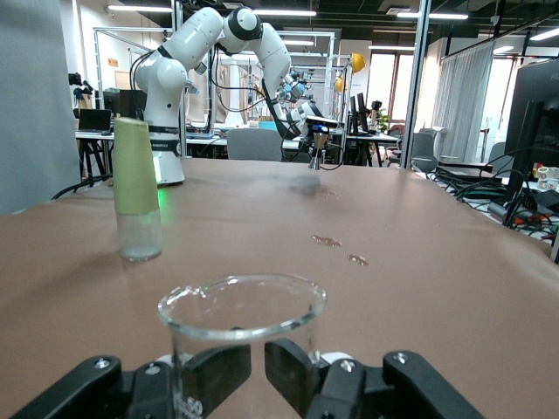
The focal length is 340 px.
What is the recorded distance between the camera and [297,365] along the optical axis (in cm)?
10.0

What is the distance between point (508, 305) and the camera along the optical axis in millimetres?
493

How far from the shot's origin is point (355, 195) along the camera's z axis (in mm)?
1112

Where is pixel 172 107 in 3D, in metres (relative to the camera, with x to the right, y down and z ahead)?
(-0.342, -0.324, 1.057)

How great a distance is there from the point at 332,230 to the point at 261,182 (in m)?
0.551

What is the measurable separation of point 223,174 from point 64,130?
1011 millimetres

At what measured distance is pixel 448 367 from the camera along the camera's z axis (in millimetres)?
365

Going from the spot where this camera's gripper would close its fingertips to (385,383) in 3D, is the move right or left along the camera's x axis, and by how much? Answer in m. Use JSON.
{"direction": "right", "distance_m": 0.043}

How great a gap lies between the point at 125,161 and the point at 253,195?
1.795 feet

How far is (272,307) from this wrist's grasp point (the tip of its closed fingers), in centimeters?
4.1

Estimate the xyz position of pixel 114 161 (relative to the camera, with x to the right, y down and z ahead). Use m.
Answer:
(-0.268, -0.081, 0.542)

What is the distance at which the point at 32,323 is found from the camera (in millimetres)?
406

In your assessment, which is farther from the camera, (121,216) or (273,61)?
(273,61)

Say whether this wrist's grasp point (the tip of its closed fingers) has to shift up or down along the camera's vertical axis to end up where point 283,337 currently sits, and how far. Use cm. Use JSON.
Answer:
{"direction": "up", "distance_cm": 2.3}

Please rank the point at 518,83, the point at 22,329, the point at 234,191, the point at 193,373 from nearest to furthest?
the point at 193,373 < the point at 22,329 < the point at 234,191 < the point at 518,83

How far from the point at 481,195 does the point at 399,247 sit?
2.234 ft

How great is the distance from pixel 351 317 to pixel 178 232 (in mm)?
425

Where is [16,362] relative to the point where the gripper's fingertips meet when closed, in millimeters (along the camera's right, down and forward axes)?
(-263, 97, 183)

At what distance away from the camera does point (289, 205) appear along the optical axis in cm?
97.0

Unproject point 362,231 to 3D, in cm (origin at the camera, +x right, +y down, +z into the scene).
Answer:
(18.8, 4.8, 77.9)

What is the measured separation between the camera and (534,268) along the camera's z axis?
2.027 feet

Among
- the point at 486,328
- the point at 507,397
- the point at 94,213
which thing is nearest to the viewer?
the point at 507,397

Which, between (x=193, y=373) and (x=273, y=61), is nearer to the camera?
(x=193, y=373)

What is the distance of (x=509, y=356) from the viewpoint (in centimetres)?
38.6

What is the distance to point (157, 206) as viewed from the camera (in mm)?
591

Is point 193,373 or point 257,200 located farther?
point 257,200

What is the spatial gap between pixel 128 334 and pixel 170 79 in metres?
0.812
